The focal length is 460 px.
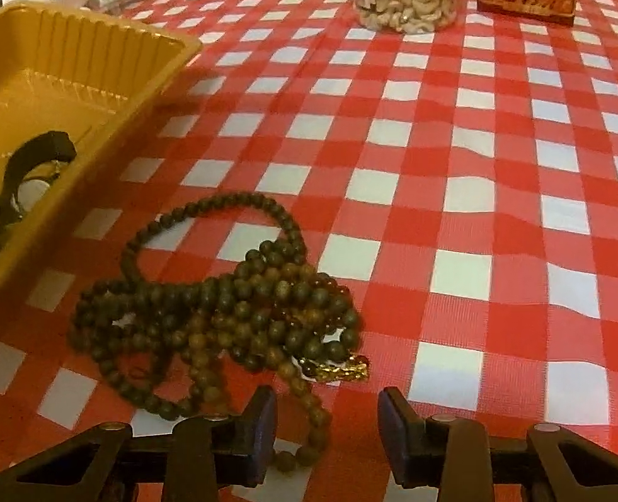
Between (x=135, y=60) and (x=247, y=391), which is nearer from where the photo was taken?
(x=247, y=391)

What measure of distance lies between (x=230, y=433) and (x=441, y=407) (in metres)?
0.11

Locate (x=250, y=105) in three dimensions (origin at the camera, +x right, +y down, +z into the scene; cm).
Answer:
(-4.6, -11.4, 35.4)

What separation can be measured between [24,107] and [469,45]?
0.41m

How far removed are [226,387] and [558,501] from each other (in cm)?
15.6

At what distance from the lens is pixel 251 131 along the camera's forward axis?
329 mm

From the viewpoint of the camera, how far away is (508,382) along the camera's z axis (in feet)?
0.58

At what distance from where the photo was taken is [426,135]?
0.977 ft

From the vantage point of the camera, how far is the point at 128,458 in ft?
0.26

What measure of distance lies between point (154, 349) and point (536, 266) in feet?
0.61

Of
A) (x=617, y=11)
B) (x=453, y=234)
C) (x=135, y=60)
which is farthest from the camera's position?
(x=617, y=11)

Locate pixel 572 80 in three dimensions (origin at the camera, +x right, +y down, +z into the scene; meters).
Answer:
(0.219, -0.147, 0.332)

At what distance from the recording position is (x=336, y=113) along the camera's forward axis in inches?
12.91

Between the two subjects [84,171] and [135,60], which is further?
[135,60]

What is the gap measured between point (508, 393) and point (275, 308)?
0.11 metres

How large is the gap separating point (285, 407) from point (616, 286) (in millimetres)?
169

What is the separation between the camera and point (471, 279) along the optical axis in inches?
8.45

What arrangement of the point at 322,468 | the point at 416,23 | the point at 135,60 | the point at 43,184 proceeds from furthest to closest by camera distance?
the point at 416,23, the point at 135,60, the point at 43,184, the point at 322,468

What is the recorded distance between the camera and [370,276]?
224 millimetres

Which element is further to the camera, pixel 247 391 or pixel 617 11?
pixel 617 11

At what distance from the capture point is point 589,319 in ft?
0.62

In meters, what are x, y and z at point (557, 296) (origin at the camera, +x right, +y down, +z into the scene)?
(0.117, 0.020, 0.200)

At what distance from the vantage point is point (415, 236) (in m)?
0.24
